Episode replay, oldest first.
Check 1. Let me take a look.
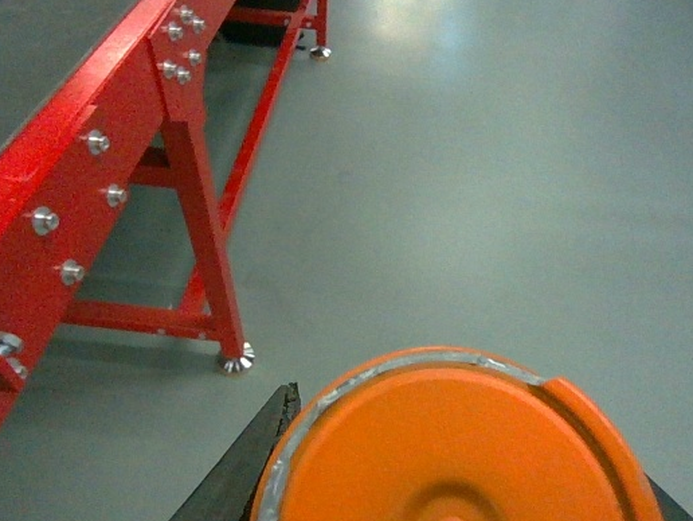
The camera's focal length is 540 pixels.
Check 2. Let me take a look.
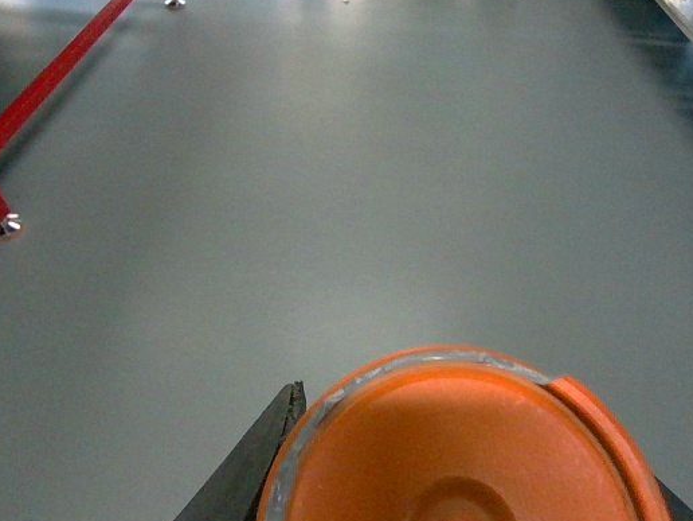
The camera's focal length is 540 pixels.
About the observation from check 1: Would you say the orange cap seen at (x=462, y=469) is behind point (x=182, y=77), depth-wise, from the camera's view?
No

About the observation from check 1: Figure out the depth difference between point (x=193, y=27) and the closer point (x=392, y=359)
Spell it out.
Twenty-two inches

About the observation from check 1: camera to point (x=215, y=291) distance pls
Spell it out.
Thirty-eight inches

